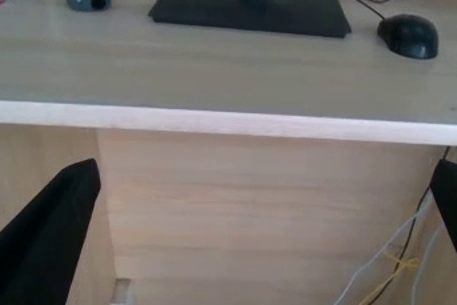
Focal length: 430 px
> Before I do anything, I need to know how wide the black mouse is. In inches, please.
2.4
